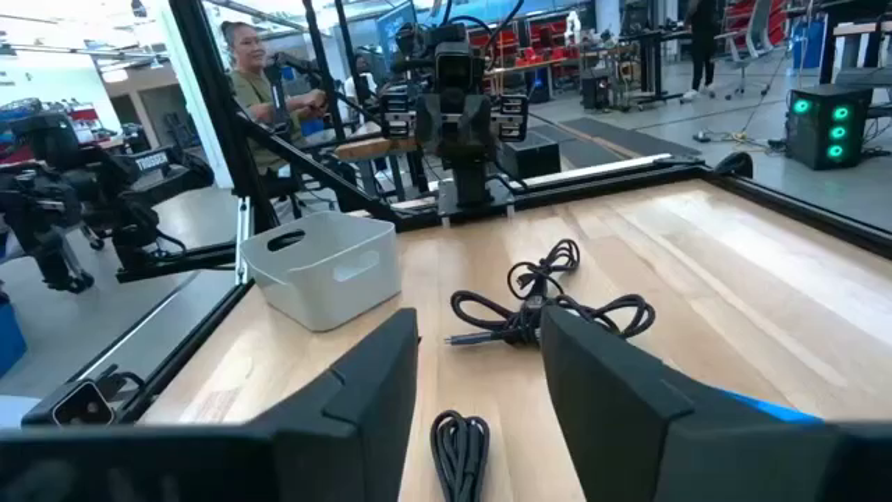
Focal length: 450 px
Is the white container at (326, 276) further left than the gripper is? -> yep
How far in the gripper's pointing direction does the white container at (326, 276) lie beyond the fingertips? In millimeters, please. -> Looks like 339 mm.
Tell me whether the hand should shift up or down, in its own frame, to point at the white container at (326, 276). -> Move down.
